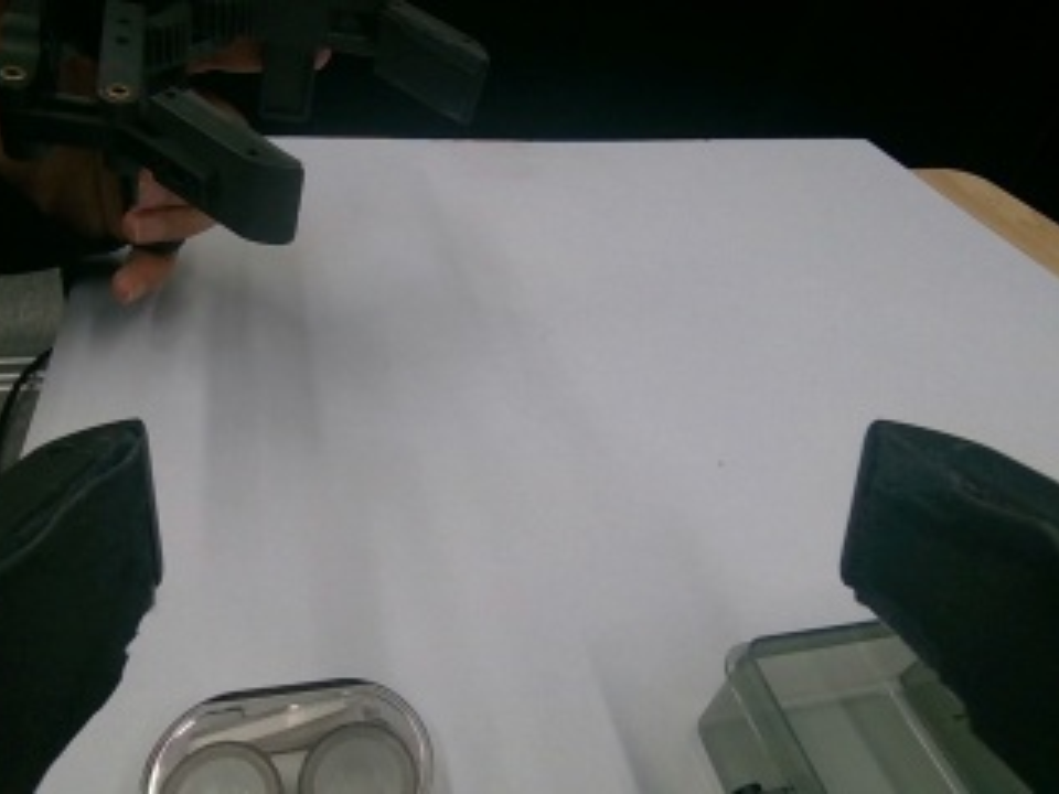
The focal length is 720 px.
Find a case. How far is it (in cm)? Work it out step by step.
Location: (289, 746)
Endpoints: (163, 736), (428, 736)
Size in the image = 428 - 163 = 265 px
Actual size ≈ 6.1 cm
Distance from the camera = focal length · actual size / size in the image = 720 · 6.1 / 265 = 16.6 cm
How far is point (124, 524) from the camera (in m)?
0.078
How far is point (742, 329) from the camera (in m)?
0.326
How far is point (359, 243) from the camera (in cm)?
34.8
